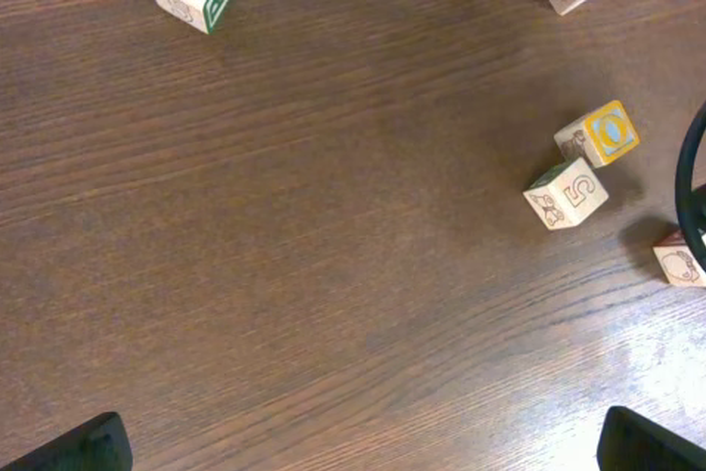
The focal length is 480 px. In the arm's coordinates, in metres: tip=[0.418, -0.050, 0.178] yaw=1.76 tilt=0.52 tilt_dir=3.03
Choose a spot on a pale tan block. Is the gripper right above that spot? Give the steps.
Pale tan block: pixel (567, 194)
Where the gripper would land: (311, 336)
Offset right in the picture ≈ 0.148 m
Offset up in the picture ≈ 0.085 m
Picture right, in the arm's axes = (cos(yaw), sin(yaw)) = (cos(1.76), sin(1.76)) = (-0.188, 0.982)
Picture up, in the arm's axes = (-sin(yaw), cos(yaw)) = (-0.982, -0.188)
Move = offset right × picture right + offset up × picture up = 0.148 × (-0.188, 0.982) + 0.085 × (-0.982, -0.188) = (-0.111, 0.129) m
Goal = tip + move = (0.418, -0.050) + (-0.111, 0.129) = (0.307, 0.079) m
Length of the move = √((-0.111)² + 0.129²) = 0.170 m
Lined up (within 0.02 m)? 0.170 ≥ 0.02, so no
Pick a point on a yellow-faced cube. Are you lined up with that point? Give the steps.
Yellow-faced cube: pixel (600, 138)
Where the gripper would land: (311, 336)
Offset right in the picture ≈ 0.169 m
Offset up in the picture ≈ 0.119 m
Picture right, in the arm's axes = (cos(yaw), sin(yaw)) = (cos(1.76), sin(1.76)) = (-0.188, 0.982)
Picture up, in the arm's axes = (-sin(yaw), cos(yaw)) = (-0.982, -0.188)
Move = offset right × picture right + offset up × picture up = 0.169 × (-0.188, 0.982) + 0.119 × (-0.982, -0.188) = (-0.149, 0.144) m
Goal = tip + move = (0.418, -0.050) + (-0.149, 0.144) = (0.269, 0.094) m
Length of the move = √((-0.149)² + 0.144²) = 0.207 m
Lined up (within 0.02 m)? 0.207 ≥ 0.02, so no
